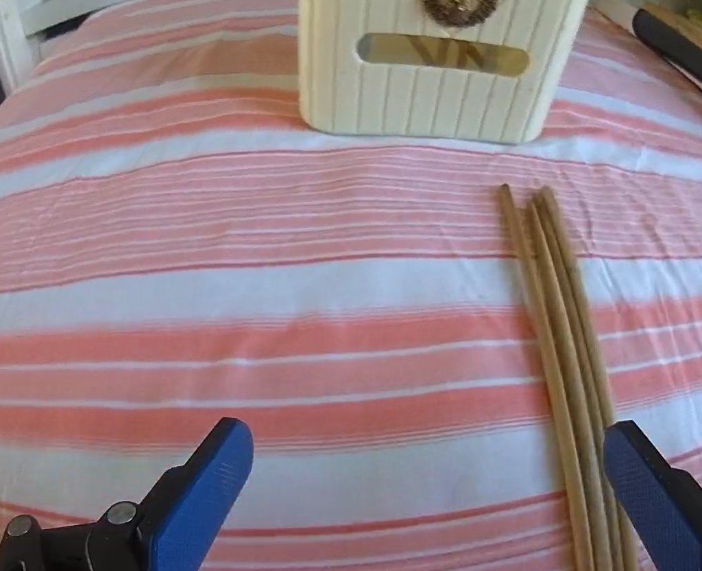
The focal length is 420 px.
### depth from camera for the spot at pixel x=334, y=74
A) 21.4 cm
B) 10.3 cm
A

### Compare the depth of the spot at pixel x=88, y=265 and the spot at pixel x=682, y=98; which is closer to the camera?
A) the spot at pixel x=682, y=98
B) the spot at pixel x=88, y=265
B

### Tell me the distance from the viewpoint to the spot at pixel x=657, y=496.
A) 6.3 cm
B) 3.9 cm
A

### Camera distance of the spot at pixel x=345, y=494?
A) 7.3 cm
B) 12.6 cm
B

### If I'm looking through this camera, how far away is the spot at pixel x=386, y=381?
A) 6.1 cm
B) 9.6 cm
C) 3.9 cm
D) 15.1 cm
D

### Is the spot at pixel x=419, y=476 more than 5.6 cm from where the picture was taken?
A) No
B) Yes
B

